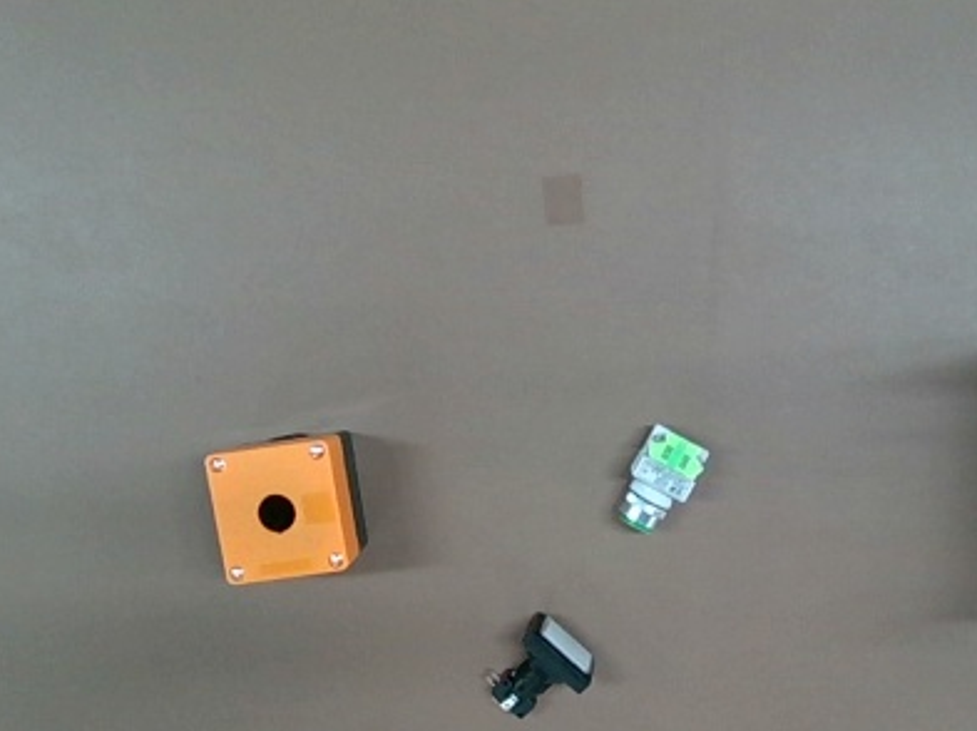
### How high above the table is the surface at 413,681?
Its height is 0.0 inches.

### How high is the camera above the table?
The camera is at 23.9 inches.

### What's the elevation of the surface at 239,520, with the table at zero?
Its height is 2.5 inches.

